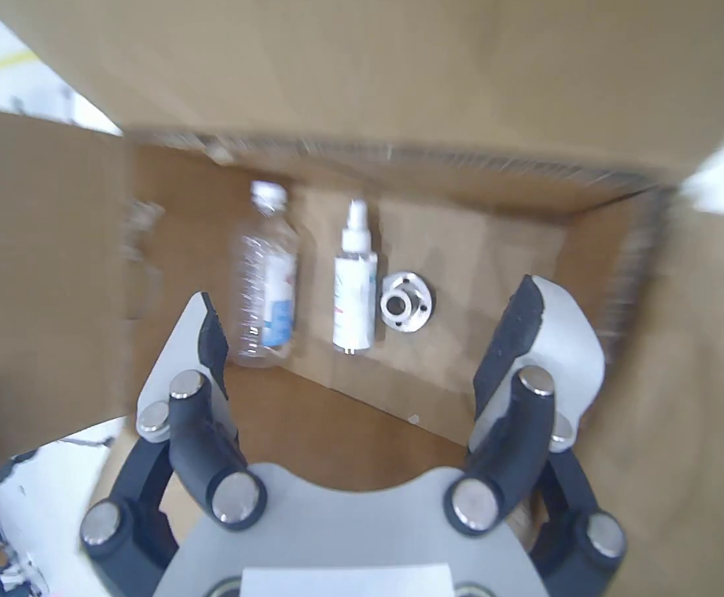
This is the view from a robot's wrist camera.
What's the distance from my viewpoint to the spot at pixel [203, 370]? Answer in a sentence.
The range from the camera to the spot at pixel [203, 370] is 8.7 centimeters.
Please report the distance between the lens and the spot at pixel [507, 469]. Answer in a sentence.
Judging by eye, the spot at pixel [507, 469] is 6.4 centimeters from the camera.
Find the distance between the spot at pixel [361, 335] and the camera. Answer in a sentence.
In camera coordinates, the spot at pixel [361, 335] has a depth of 28.8 centimeters.
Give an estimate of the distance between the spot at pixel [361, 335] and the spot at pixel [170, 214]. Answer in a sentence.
A string stretched from the spot at pixel [361, 335] to the spot at pixel [170, 214] would measure 18.6 centimeters.
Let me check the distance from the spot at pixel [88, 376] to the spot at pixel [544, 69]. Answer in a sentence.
The direct distance between the spot at pixel [88, 376] and the spot at pixel [544, 69] works out to 29.7 centimeters.
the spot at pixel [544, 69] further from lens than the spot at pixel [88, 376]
No
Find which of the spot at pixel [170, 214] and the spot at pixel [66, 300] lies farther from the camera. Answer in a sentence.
Out of the spot at pixel [170, 214] and the spot at pixel [66, 300], the one further from the camera is the spot at pixel [170, 214].
